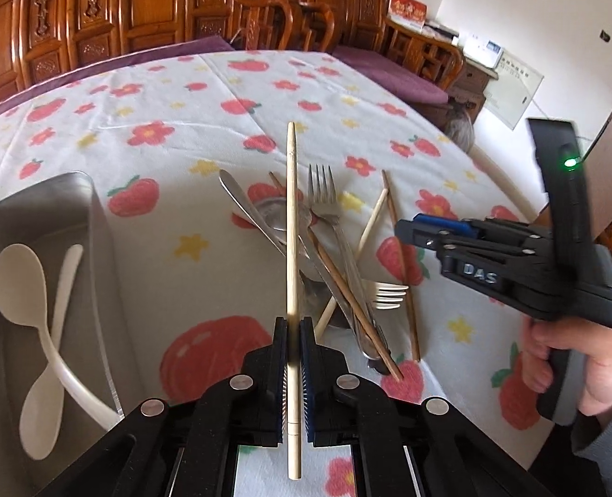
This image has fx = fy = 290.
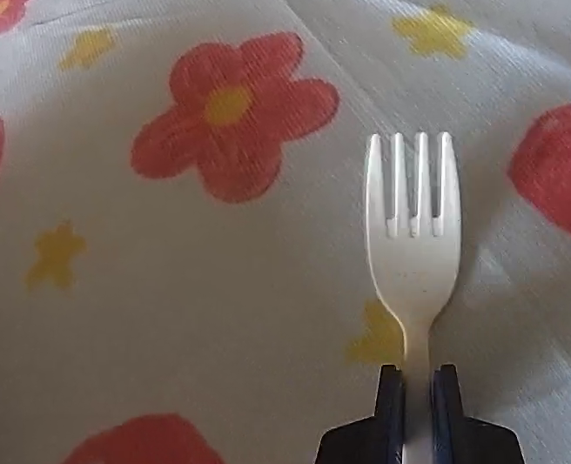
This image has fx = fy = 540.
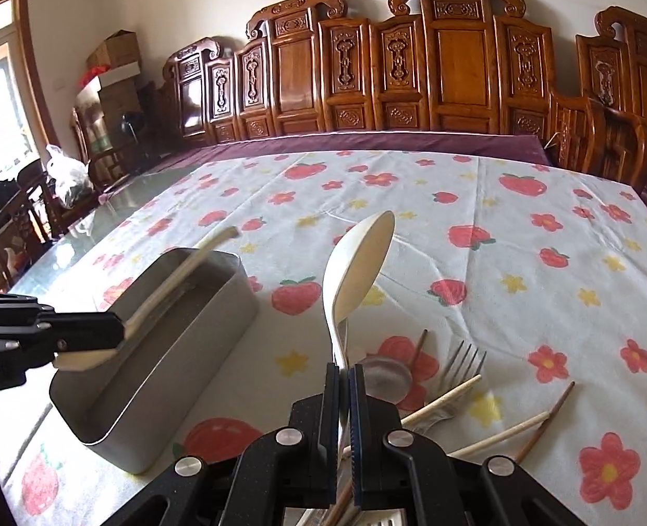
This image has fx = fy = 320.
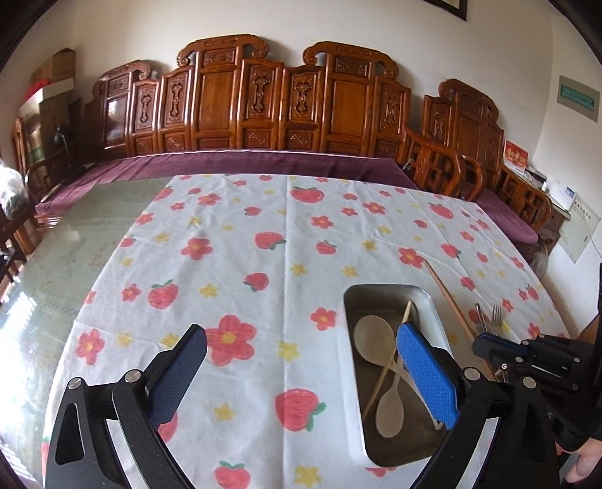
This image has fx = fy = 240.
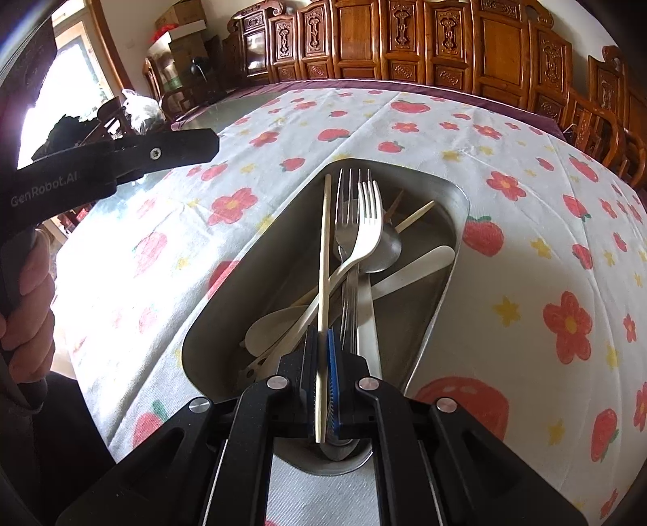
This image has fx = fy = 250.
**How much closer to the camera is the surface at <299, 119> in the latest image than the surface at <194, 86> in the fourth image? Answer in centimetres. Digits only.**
58

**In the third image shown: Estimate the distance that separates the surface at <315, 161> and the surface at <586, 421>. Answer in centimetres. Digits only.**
60

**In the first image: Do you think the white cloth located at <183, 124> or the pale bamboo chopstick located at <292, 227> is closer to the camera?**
pale bamboo chopstick

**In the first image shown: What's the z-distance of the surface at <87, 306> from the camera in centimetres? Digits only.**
15

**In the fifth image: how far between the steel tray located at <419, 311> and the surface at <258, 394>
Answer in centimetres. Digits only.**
14

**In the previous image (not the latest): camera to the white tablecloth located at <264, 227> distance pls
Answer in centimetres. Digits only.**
44

